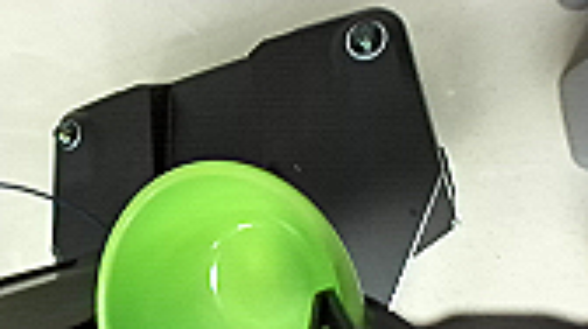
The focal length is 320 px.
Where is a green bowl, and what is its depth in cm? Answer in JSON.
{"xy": [229, 253], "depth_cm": 17.1}
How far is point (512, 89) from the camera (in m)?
0.610
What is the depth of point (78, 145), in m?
0.579
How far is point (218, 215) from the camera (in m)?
0.165
